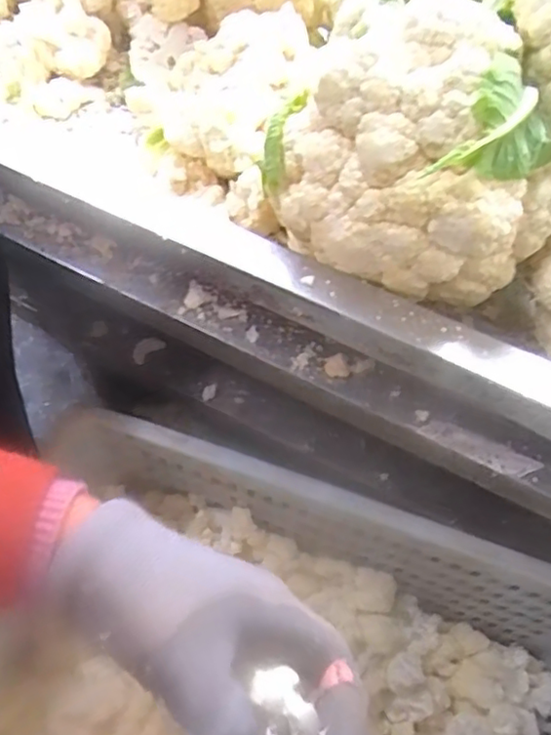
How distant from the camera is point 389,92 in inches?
12.46

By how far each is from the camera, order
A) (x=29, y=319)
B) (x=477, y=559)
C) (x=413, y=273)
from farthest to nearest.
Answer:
1. (x=29, y=319)
2. (x=477, y=559)
3. (x=413, y=273)

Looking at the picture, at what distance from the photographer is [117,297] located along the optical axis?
1.472 feet

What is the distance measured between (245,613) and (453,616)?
0.445 metres

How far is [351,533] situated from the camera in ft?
1.743

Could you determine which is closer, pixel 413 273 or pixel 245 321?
pixel 413 273

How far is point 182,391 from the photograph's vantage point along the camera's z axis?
57.1 centimetres

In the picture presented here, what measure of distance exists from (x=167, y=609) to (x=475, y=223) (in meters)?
0.227

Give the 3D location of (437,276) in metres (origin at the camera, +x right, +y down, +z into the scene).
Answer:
(0.089, -0.050, 0.349)

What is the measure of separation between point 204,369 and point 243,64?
247 mm

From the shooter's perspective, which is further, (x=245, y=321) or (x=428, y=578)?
(x=428, y=578)

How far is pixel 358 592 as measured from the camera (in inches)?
22.99

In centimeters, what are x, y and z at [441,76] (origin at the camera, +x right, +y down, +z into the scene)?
(7.9, -13.9, 30.8)

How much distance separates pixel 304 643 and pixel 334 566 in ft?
1.065

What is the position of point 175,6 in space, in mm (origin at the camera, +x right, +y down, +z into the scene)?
(-84, -302, 536)

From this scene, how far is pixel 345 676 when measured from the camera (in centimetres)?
25.7

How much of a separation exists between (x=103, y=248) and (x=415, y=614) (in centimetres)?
44.7

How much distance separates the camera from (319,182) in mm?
345

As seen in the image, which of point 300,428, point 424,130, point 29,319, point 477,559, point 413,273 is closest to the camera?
point 424,130

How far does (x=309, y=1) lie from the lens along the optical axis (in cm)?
56.6

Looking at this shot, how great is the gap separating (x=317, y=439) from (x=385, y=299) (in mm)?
208

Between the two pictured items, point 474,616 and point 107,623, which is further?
point 474,616

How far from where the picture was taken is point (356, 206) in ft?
1.108
